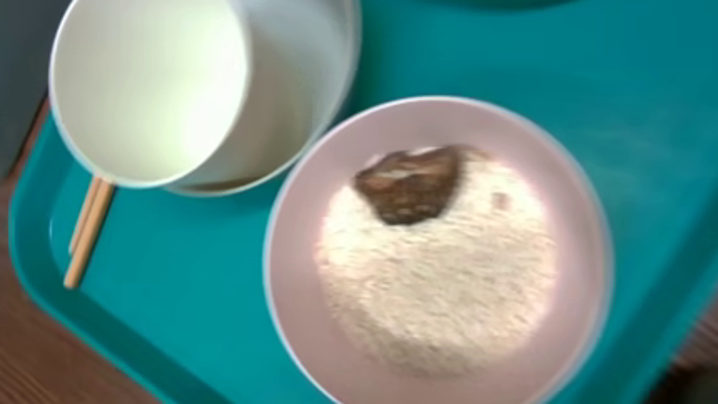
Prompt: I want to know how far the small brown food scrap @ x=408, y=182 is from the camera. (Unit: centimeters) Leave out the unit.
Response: 21.2

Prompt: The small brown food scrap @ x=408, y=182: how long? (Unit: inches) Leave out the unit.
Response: 1.6

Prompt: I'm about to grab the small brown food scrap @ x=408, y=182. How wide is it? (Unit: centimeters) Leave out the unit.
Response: 2.6

